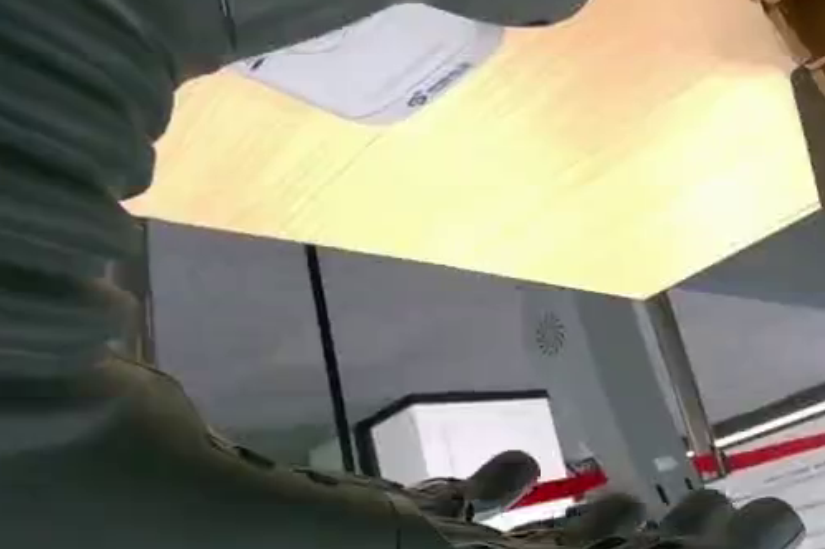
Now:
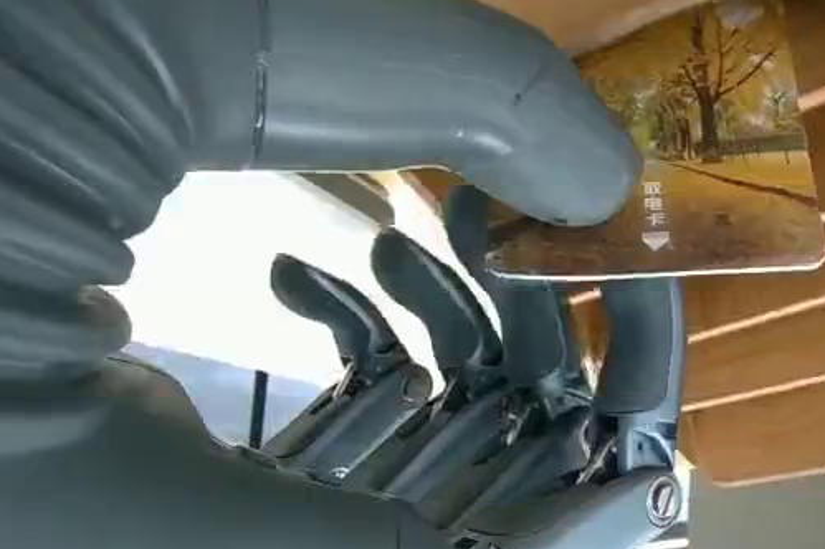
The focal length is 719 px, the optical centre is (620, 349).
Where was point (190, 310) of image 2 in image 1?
[306, 168]
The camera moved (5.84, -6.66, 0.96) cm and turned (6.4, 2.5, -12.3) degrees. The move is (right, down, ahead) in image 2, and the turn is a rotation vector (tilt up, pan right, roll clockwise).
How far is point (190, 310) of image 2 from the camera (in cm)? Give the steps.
Match in image 1: (306, 168)
Lens distortion: small
With the camera's turn undone = (306, 168) rotated by (-6.4, -2.5, 12.3) degrees = (314, 183)
Disparity in y = 183 - 310 = -127 px
Pixels from centre = 183 - 349 = -166 px
Depth = (focal length * move down - pixels from centre * move ahead) / disparity = (719 * (-6.66) - (-166) * 0.96) / (-127) = (-4788.54 - (-159.36)) / (-127) = -4629.18 / (-127) = 36.5 cm
